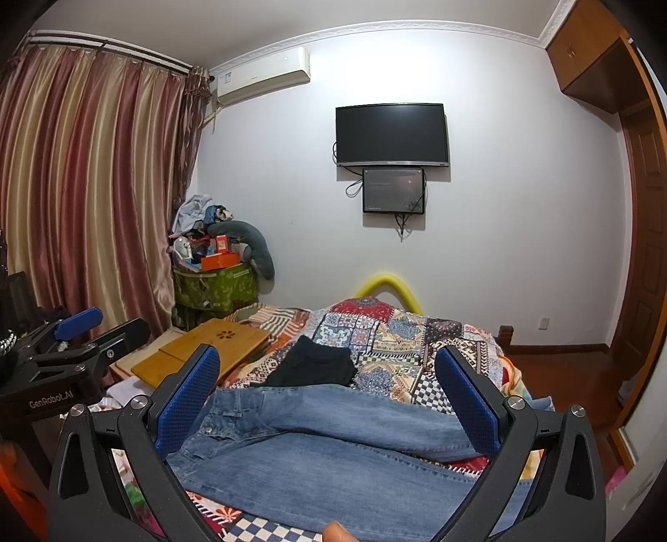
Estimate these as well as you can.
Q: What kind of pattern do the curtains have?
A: They have wide vertical stripes in dark red and golden beige tones.
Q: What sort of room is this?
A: A bedroom
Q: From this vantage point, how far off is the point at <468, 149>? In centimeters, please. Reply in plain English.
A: About 134 cm.
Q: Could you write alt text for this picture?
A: Robot grippers with blue pads reach over blue jeans and a folded black garment laid out on a bed.
